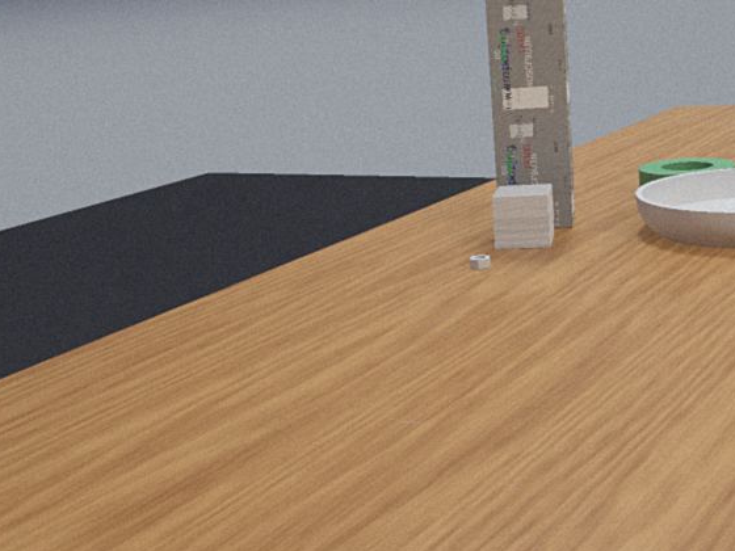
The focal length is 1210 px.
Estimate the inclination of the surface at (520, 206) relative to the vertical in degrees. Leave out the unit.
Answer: 0
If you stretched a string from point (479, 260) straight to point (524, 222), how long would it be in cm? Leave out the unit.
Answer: 4.7
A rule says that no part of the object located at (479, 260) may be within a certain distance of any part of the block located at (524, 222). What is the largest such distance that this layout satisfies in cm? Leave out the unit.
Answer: 3.1
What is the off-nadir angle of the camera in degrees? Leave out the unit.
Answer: 76
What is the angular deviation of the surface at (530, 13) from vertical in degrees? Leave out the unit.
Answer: 0
